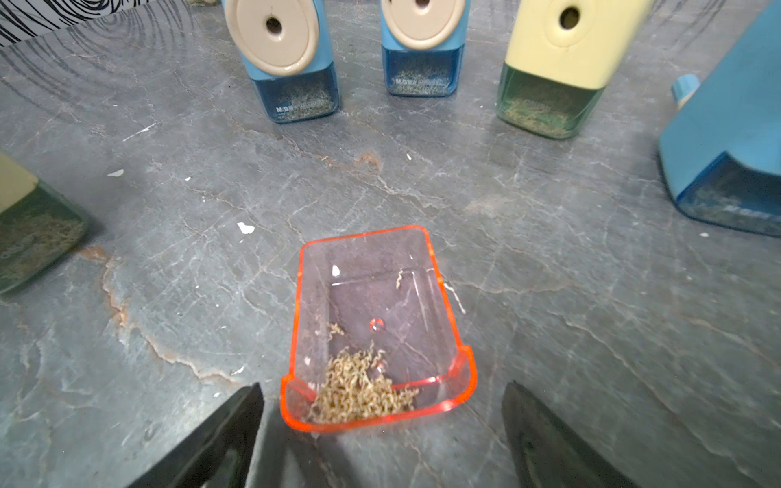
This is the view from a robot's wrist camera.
Prompt: In the approach direction, what's the distance between the fingertips and the orange tray at (376, 296)? Tell me briefly.
Response: The orange tray at (376, 296): 3.9 cm.

Prompt: The orange tray at (376, 296), left or right of the fingertips, and how much? Tell me briefly.
Response: Roughly 0.4 cm left for the orange tray at (376, 296).

Prompt: To center the gripper's aim on the orange tray at (376, 296), which vertical direction in the camera picture? Tell me briefly.
Response: Up in the wrist-cam view.

